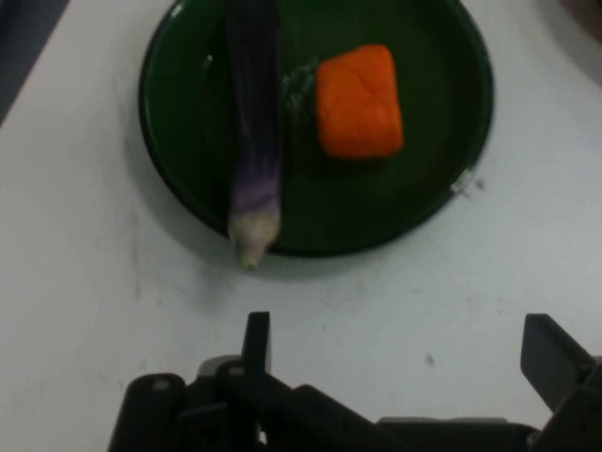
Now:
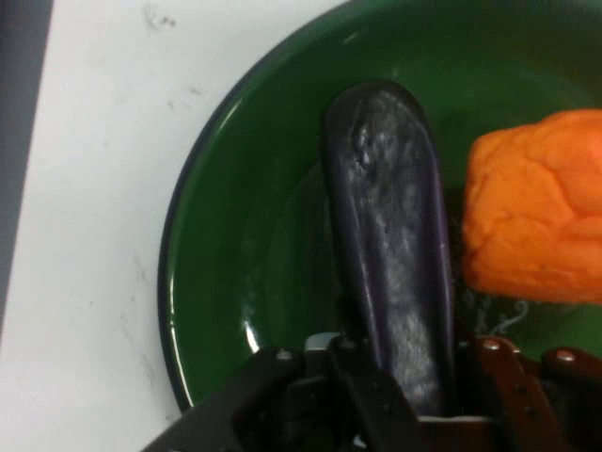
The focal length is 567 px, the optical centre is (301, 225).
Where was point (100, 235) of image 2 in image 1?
[110, 16]
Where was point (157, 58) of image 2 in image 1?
out of view
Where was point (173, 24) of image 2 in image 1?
out of view
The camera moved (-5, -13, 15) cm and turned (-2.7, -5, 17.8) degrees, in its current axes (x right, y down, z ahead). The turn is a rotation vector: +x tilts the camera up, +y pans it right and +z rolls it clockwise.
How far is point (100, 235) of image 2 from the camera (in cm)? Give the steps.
Same point in image 1: (110, 16)
Lens distortion: small
With the camera's turn undone = (110, 16) rotated by (2.7, 5, -17.8) degrees = (103, 53)
Parallax in y = 53 − 235 = -182 px
Pixels from centre = 53 − 225 = -172 px
Depth = (focal length × move down − pixels from centre × move ahead) / parallax = (567 × (-13) − (-172) × 15) / (-182) = (-7371 − (-2580)) / (-182) = -4791 / (-182) = 26.3 cm
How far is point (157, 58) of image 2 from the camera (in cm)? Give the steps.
Same point in image 1: out of view, so can't triangulate
Depth by eye ≈ 27.1 cm
